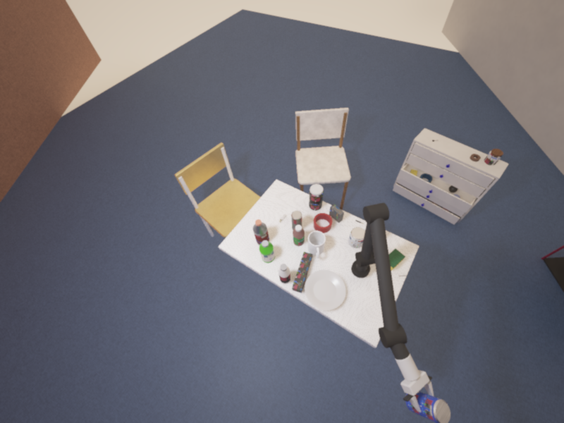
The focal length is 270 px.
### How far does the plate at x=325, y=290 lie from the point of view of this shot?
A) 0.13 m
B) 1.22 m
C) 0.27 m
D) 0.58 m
B

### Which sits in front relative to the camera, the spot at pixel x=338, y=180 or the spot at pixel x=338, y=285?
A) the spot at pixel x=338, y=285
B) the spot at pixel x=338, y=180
A

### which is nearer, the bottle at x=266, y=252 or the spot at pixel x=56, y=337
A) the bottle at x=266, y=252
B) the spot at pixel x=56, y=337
A

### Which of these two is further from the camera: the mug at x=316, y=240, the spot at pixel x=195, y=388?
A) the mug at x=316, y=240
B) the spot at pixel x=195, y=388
B

